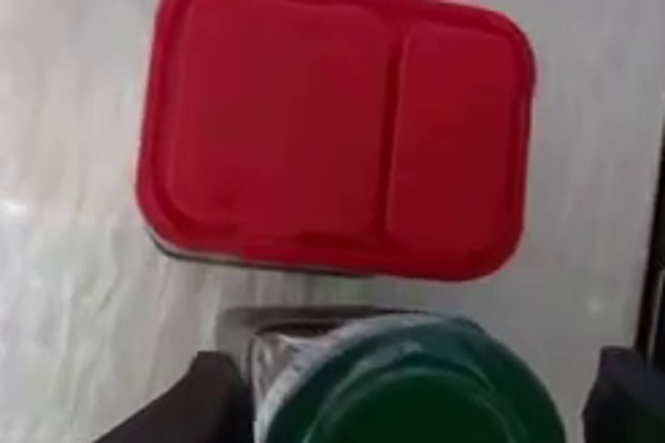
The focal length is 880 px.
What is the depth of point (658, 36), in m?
0.241
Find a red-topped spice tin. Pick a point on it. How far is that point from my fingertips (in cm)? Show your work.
Where the fingertips would meet: at (415, 398), depth ≈ 11.0 cm
Red-topped spice tin: at (336, 131), depth ≈ 13.6 cm
Ahead = object depth − fingertip depth = 13.6 − 11.0 = 2.6 cm
Right of the fingertips ≈ -1.0 cm
Down from the fingertips ≈ -3.7 cm
Straight-line distance = √(ahead² + right² + down²) = √(2.6² + (-1.0)² + (-3.7)²) = 4.6 cm
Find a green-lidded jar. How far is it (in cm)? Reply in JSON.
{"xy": [414, 441], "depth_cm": 11.0}
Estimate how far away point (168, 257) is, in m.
0.211
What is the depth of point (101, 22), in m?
0.210
